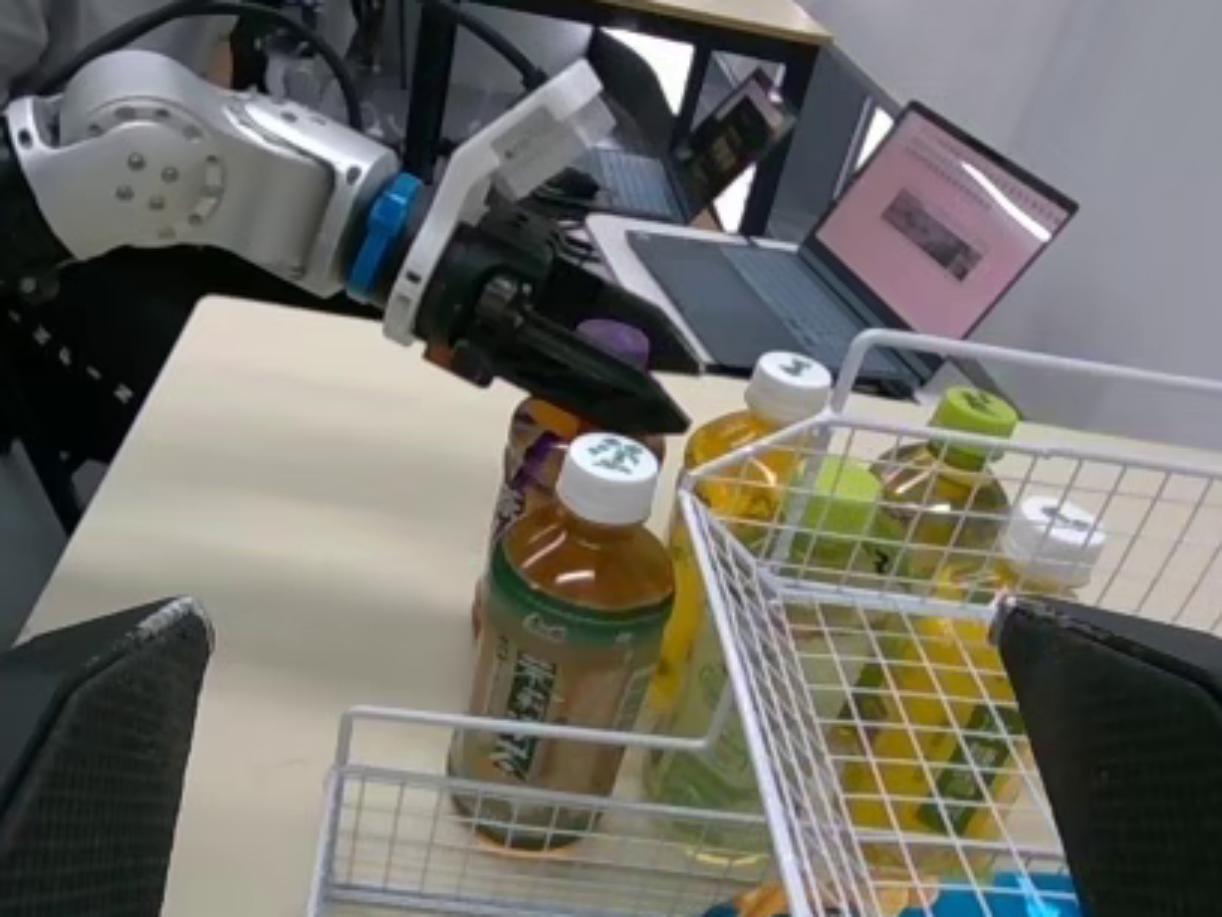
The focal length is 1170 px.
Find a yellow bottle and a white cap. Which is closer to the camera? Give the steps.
Yellow bottle: at (787, 392), depth ≈ 42.3 cm
White cap: at (608, 488), depth ≈ 35.5 cm
Comparison: 35.5 < 42.3
Closer: white cap
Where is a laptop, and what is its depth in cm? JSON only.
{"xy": [939, 222], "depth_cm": 122.8}
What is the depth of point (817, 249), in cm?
137.7
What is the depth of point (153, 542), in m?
0.517
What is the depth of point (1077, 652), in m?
0.091
